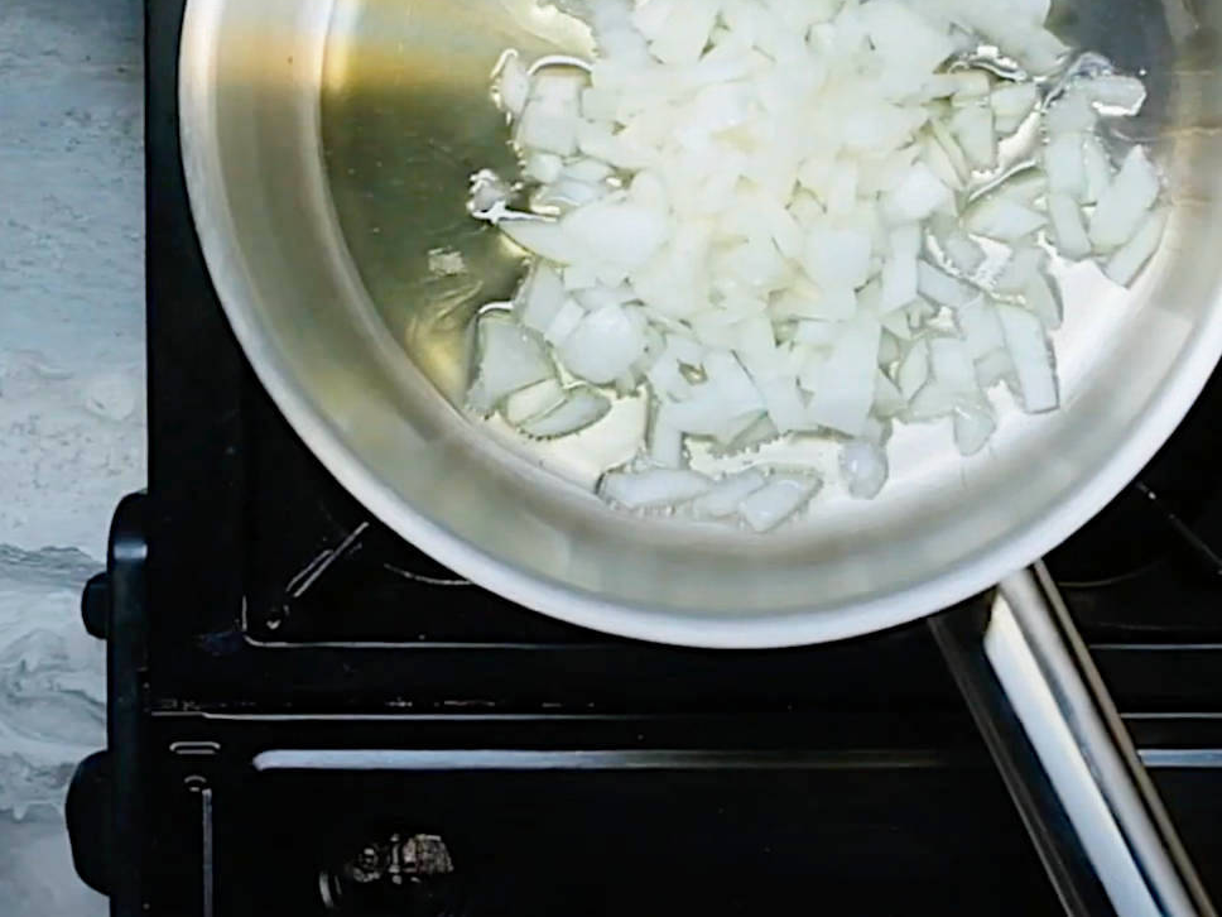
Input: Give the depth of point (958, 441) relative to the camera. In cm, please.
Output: Around 65.5 centimetres
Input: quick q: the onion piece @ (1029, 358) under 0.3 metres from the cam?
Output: No
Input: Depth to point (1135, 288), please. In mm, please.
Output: Around 654 millimetres
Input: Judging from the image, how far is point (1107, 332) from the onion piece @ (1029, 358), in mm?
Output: Around 19 millimetres
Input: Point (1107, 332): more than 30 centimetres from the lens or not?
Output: Yes
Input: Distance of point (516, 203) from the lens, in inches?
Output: Around 26.1 inches
